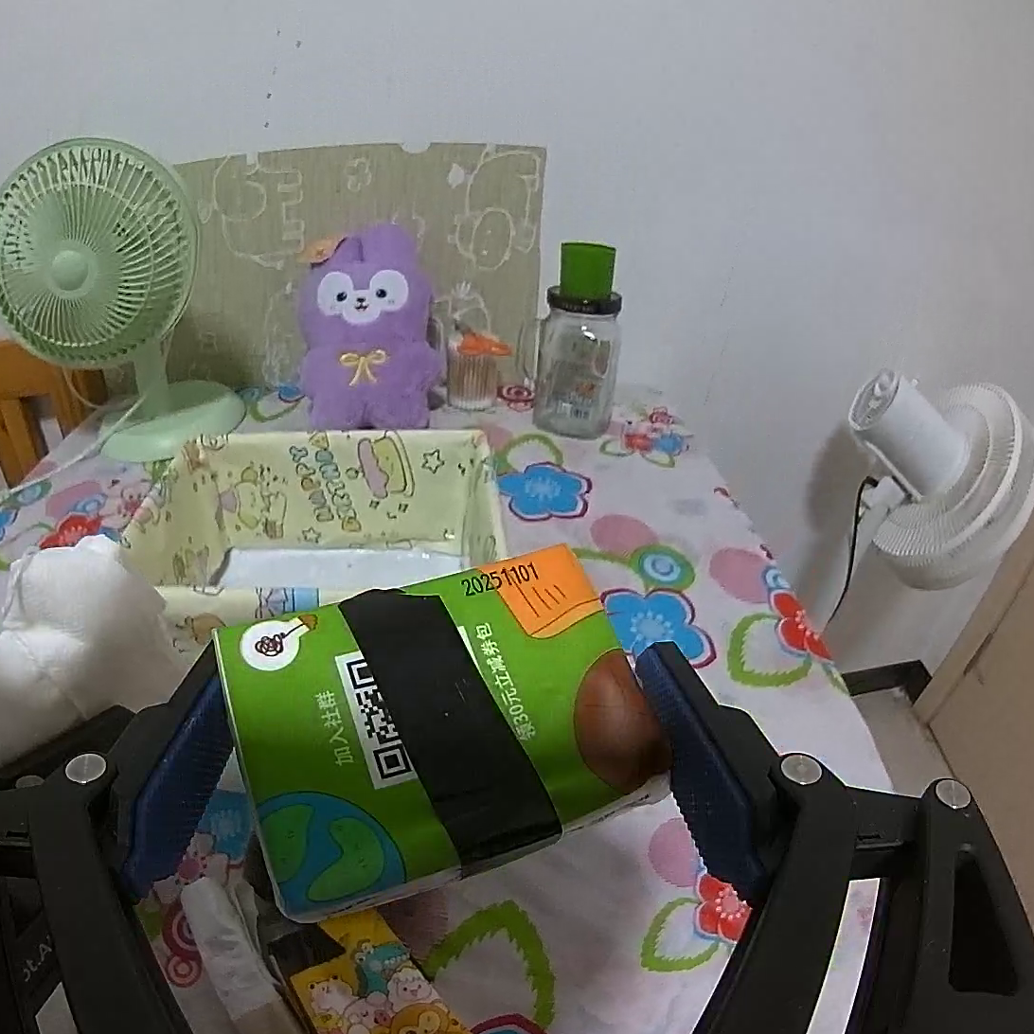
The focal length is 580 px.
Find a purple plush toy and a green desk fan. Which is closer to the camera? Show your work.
Purple plush toy: at (371, 365), depth ≈ 53.9 cm
Green desk fan: at (87, 245), depth ≈ 37.9 cm
Comparison: 37.9 < 53.9
Closer to the camera: green desk fan
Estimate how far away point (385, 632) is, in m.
0.098
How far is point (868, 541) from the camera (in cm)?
60.8
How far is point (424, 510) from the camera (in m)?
0.383
